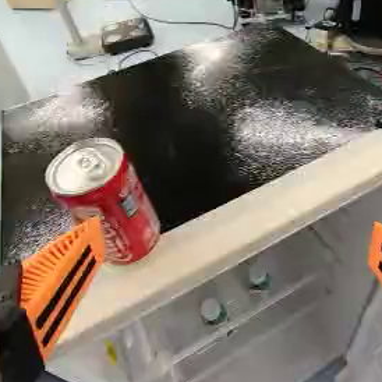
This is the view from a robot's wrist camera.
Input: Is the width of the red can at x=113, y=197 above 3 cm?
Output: Yes.
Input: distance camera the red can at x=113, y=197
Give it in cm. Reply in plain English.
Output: In this image, the depth of the red can at x=113, y=197 is roughly 26.1 cm.
